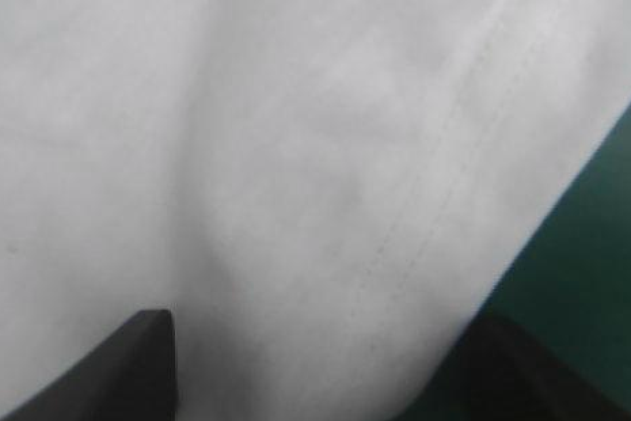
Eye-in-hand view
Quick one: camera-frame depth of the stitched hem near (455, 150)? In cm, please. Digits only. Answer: 10.8
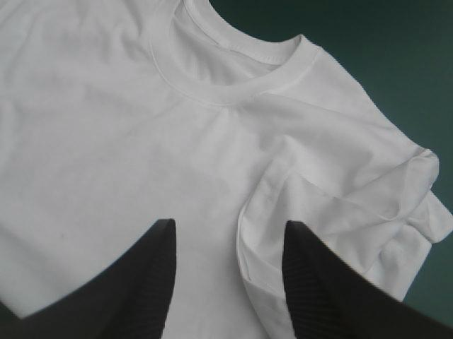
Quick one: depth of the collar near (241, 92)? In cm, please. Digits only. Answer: 34.4
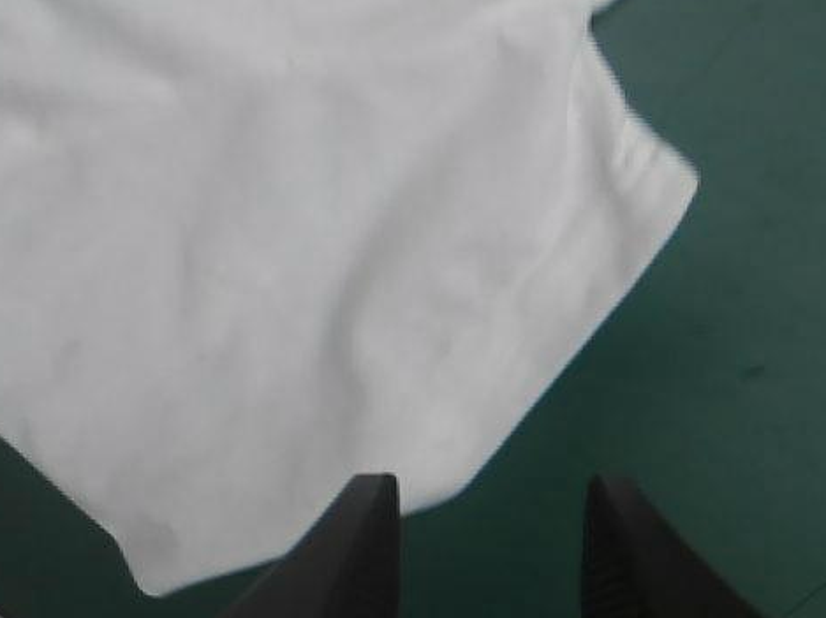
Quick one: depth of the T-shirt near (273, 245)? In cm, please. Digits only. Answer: 24.5
